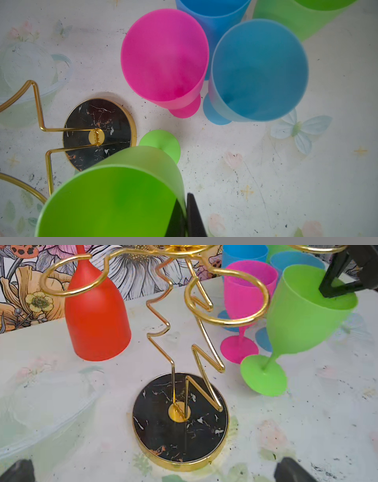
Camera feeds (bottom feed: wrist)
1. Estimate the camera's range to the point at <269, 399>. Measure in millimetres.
Maybe 480 millimetres.
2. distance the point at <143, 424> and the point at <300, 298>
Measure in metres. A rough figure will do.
I get 0.28 metres.
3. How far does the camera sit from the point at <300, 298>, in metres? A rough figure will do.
Approximately 0.30 metres.
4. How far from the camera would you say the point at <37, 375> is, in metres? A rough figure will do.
0.50 metres or so.
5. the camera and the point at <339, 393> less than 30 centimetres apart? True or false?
false
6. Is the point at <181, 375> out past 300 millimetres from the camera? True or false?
true
